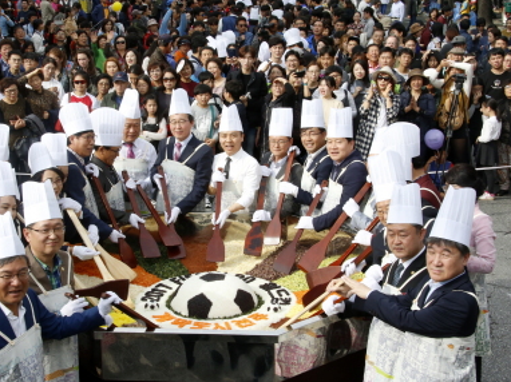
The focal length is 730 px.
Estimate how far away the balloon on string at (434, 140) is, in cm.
784.0
